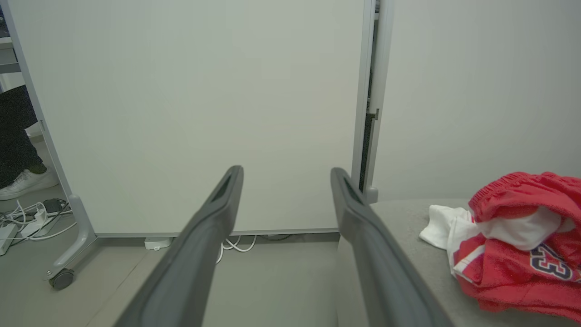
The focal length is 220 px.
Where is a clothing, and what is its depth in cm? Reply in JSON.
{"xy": [522, 254], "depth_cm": 20.8}
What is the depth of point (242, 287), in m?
0.685
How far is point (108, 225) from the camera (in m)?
0.799
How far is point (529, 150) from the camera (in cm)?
68.7
